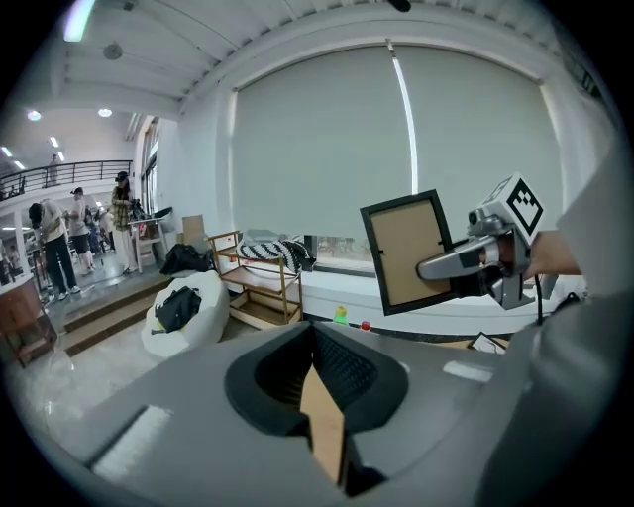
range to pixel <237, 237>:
1.39 m
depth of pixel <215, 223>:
1.46 m
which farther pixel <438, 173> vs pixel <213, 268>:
pixel <213, 268>
